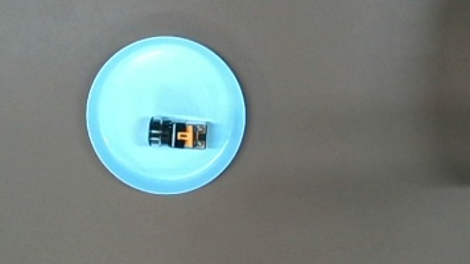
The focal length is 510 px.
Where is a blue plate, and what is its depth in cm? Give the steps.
Pixel: (164, 77)
Opposite edges: (87, 115), (244, 115)
Size in pixels = 244 - 87 = 157 px
Physical size: about 18.4 cm
Distance from the camera = focal length * physical size / size in pixels = 510 * 18.4 / 157 = 59.8 cm
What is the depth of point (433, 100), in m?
0.614
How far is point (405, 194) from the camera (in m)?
0.626
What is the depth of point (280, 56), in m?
0.608
